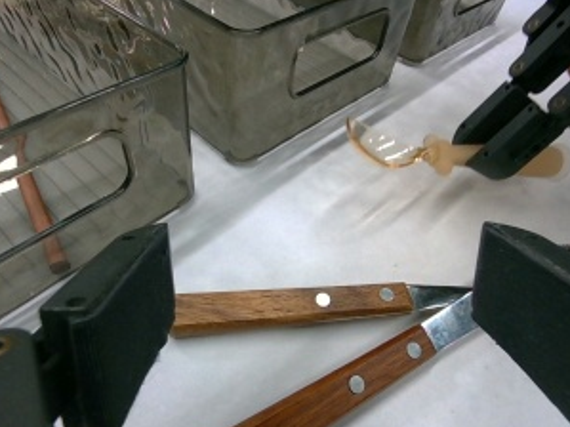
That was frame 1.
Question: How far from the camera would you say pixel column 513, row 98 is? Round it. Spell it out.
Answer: Twenty-one centimetres

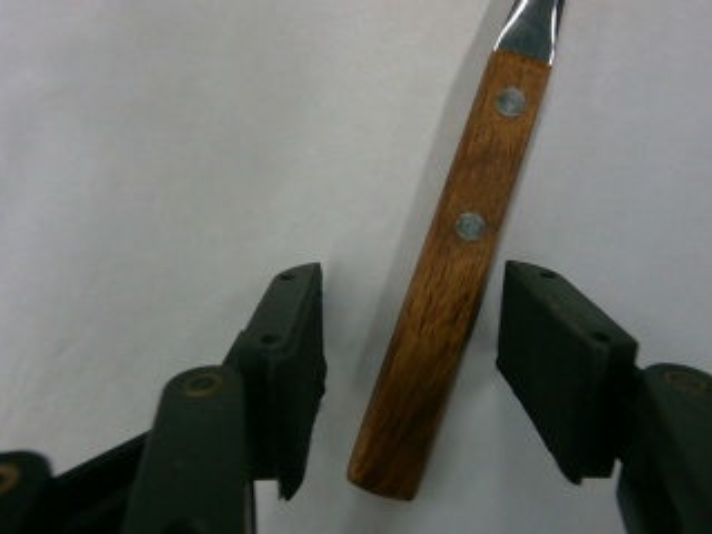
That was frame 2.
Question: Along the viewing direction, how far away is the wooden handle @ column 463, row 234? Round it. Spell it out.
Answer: Ten centimetres

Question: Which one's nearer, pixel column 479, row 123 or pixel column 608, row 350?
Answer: Pixel column 608, row 350

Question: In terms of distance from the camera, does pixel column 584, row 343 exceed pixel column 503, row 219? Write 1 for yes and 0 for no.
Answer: 0

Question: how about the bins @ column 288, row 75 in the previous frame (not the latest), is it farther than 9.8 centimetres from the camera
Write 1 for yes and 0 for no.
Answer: 1

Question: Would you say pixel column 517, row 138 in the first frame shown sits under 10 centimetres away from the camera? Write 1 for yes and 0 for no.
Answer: 0

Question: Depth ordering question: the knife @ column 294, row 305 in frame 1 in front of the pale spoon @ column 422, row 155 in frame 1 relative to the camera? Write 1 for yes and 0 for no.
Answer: 1

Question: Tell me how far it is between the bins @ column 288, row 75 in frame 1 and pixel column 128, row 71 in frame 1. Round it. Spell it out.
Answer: Eight centimetres

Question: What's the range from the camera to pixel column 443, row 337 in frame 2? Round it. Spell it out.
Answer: Ten centimetres

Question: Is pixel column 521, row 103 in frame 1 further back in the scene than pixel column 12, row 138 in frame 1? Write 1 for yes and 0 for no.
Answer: 1

